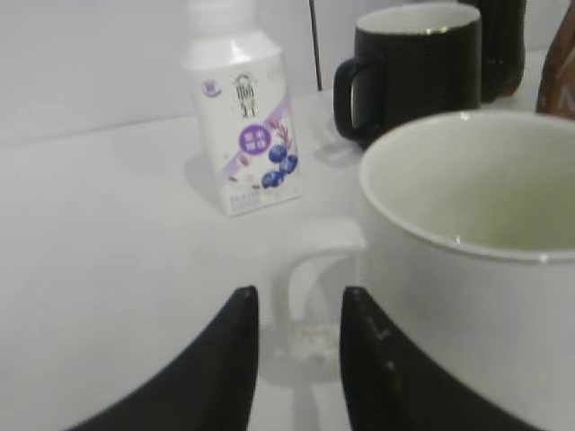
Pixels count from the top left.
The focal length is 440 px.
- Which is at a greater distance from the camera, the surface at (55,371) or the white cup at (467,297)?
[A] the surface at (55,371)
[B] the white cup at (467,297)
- A
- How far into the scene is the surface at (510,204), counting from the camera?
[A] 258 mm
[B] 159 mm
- B
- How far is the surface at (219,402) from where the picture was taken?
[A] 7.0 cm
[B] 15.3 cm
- A
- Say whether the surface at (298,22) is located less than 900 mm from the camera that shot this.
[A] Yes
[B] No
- A
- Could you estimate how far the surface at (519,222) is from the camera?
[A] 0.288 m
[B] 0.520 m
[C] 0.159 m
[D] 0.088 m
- C
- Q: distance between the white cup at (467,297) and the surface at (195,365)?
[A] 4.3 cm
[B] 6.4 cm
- B
